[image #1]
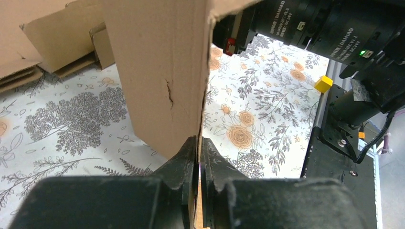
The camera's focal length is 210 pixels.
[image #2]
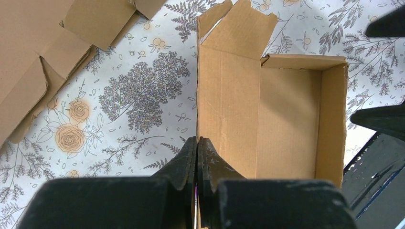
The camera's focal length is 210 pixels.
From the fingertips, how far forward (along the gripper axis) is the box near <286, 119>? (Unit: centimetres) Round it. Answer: 10
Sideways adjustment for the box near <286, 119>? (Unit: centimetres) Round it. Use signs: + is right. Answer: 12
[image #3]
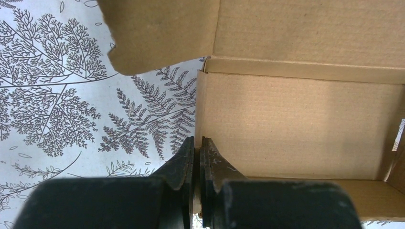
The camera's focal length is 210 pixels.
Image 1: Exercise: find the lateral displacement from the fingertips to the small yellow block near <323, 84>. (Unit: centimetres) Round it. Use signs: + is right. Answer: 27
